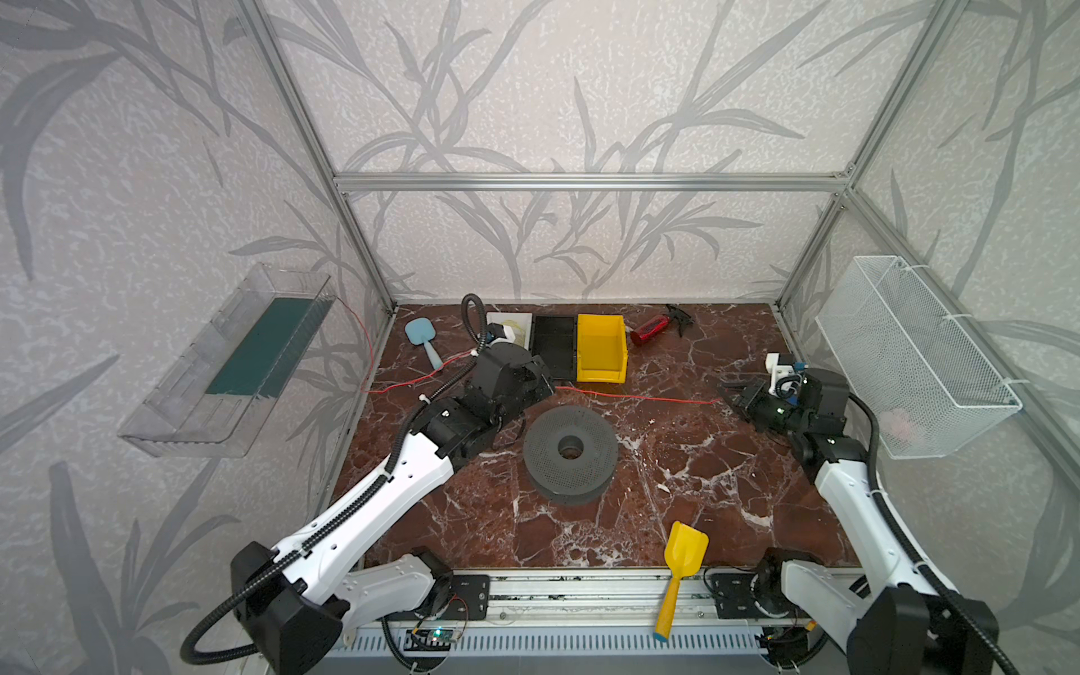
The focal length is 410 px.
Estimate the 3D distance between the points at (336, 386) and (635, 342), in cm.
77.0
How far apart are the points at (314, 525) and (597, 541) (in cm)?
54.9
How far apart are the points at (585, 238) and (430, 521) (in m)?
0.77
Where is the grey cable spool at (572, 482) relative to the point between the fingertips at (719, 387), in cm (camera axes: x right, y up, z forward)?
-29.1, -19.0, 0.5
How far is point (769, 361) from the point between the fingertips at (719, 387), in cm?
10.3
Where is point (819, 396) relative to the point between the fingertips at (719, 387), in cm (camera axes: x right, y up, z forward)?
8.0, 0.8, -19.5
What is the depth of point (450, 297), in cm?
127.0
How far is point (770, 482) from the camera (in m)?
0.90
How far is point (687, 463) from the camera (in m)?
0.92
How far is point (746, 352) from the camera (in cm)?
113.1
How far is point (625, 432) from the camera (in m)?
0.97
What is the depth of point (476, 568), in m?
0.79
